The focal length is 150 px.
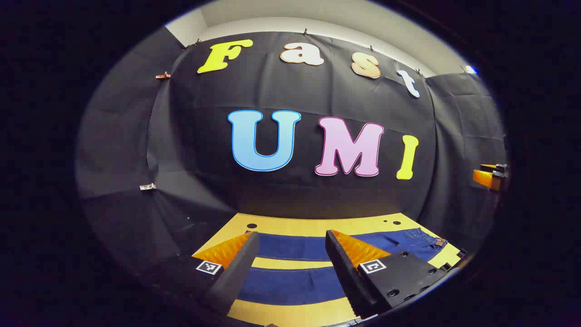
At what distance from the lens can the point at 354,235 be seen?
55.7 cm

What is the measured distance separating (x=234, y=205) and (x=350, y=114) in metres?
0.764

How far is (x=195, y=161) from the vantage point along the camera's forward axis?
0.618 m

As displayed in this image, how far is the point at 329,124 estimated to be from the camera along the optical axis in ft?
1.937

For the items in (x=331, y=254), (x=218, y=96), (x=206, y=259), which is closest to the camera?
(x=206, y=259)

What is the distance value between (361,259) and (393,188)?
826mm

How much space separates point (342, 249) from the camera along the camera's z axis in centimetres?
9.2

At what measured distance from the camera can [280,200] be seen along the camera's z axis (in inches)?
27.48

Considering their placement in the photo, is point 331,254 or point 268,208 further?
point 268,208

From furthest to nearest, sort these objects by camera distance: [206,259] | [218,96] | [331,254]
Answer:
1. [218,96]
2. [331,254]
3. [206,259]

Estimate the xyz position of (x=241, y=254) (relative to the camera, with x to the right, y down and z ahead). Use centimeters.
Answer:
(-3.7, 7.4, 8.6)

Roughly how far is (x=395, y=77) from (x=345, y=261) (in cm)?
92.5

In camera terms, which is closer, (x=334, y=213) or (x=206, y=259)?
(x=206, y=259)

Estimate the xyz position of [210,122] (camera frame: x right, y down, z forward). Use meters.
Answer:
(-0.361, -0.230, 0.562)

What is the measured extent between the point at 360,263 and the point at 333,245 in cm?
3.8

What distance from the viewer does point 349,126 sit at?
58.8cm

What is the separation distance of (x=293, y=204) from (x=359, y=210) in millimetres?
379

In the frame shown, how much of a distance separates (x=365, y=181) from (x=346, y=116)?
0.378m

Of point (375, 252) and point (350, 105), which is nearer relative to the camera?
point (375, 252)

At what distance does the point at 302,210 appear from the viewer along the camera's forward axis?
2.344 ft

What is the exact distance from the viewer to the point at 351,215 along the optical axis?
0.727m

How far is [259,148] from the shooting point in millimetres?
604

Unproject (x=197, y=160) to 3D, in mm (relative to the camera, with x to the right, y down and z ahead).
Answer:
(-463, -39, 618)
